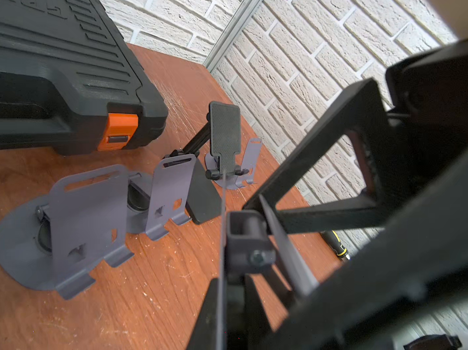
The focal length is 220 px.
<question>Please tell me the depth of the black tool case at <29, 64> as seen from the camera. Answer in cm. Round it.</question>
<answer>Around 20 cm</answer>
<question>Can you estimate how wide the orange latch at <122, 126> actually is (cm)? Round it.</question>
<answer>Around 3 cm</answer>
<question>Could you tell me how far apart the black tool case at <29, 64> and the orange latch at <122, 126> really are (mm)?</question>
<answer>Around 91 mm</answer>
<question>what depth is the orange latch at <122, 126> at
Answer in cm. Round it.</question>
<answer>Around 26 cm</answer>
